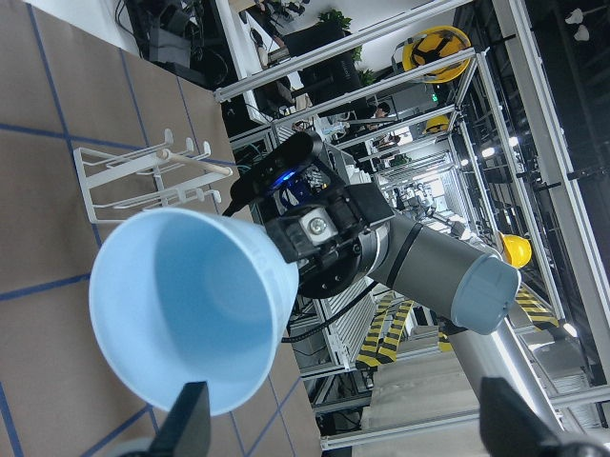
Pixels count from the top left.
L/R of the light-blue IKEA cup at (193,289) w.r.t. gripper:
Left.
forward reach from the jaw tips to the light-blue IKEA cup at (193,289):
77 millimetres.
